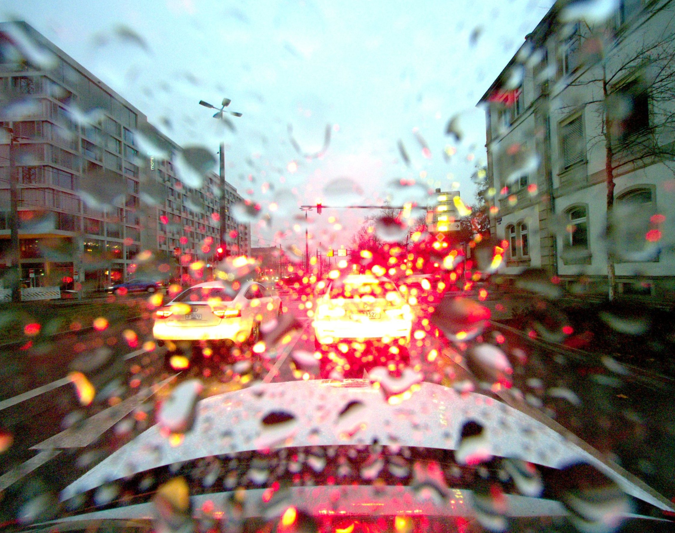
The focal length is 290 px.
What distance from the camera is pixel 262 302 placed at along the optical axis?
6651 millimetres

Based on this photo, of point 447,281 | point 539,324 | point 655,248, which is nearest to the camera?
point 539,324

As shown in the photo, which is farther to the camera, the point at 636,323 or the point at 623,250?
the point at 623,250

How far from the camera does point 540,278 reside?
45.6 ft

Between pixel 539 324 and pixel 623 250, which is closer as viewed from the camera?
pixel 539 324

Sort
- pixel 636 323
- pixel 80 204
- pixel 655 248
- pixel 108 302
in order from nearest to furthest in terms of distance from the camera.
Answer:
pixel 636 323
pixel 655 248
pixel 108 302
pixel 80 204

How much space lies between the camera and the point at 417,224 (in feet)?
54.3

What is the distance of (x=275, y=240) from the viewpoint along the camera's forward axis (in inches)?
1936

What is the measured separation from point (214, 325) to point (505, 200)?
1731cm

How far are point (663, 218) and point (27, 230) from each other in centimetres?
6133

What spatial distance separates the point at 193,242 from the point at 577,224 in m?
77.8

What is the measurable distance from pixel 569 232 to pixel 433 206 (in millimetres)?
6294

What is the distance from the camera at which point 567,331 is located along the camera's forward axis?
567 cm

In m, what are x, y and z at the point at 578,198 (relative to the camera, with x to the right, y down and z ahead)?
(9.88, -2.76, 11.77)

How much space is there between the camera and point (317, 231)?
69.0 metres

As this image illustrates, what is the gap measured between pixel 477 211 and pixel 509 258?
3618 mm

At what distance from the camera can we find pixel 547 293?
13208 millimetres

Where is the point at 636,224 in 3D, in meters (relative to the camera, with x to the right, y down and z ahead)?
(10.13, -1.38, 9.71)

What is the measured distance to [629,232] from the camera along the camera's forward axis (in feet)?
32.8

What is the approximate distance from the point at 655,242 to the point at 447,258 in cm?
6928

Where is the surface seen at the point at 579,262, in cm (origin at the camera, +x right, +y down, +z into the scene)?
(1001, -15, 1184)

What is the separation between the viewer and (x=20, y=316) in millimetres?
12633
